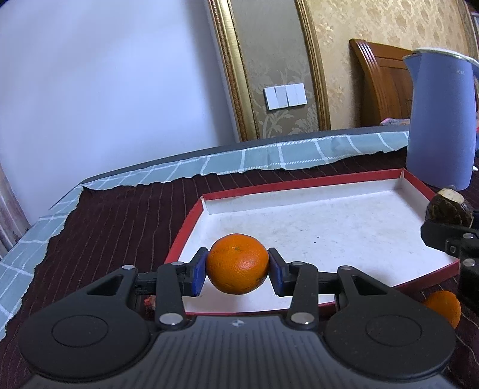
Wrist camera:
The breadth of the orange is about 3.8 cm.
